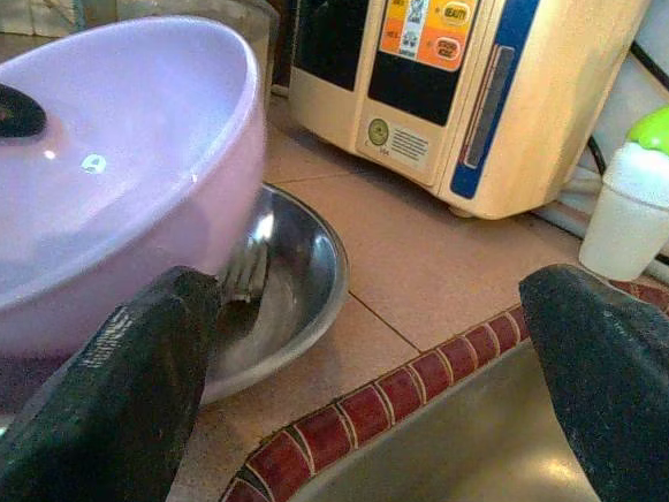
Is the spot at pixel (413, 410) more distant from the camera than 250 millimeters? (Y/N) N
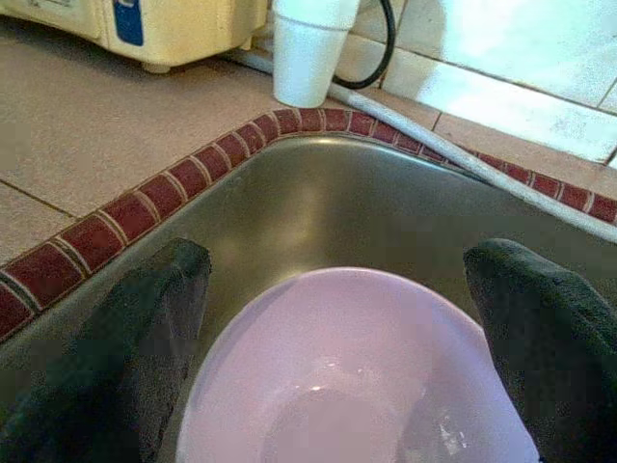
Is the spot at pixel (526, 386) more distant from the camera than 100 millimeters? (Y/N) N
